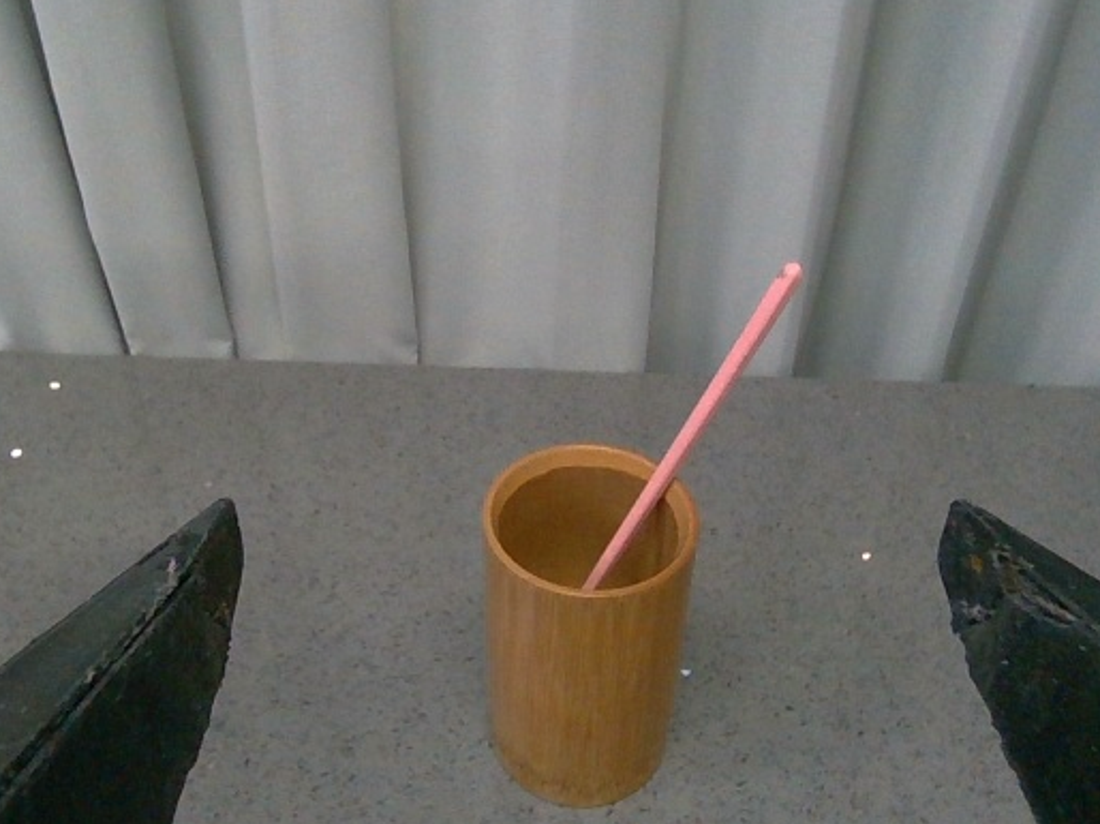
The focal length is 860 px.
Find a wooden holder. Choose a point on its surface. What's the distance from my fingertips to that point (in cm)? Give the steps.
Where the fingertips would meet: at (570, 522), depth ≈ 10.0 cm
Wooden holder: at (581, 662), depth ≈ 29.9 cm
Forward = object depth - fingertip depth = 29.9 - 10.0 = 19.9 cm
Right of the fingertips ≈ 1.9 cm
Down from the fingertips ≈ 9.4 cm
Distance = √(forward² + right² + down²) = √(19.9² + 1.9² + 9.4²) = 22.1 cm
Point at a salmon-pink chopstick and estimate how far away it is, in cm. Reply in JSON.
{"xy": [782, 290], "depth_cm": 30.0}
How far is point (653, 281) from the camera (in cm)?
61.6
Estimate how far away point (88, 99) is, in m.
0.522
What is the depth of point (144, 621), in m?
0.077
